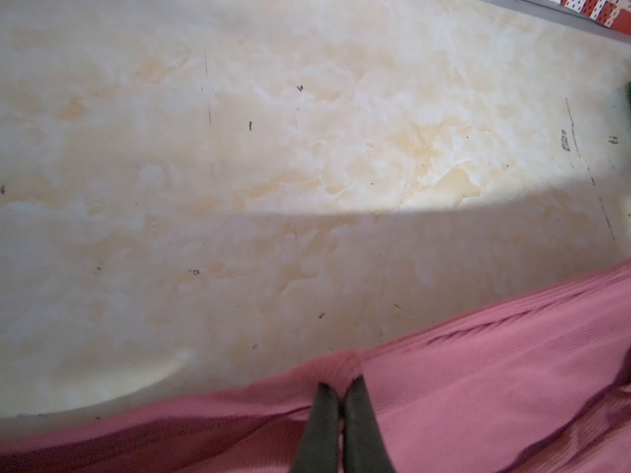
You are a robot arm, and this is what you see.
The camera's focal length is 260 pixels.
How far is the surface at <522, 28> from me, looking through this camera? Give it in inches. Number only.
10.5
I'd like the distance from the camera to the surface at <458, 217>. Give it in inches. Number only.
7.9
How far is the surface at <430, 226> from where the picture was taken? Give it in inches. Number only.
7.6
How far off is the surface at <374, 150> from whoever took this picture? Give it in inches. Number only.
7.8
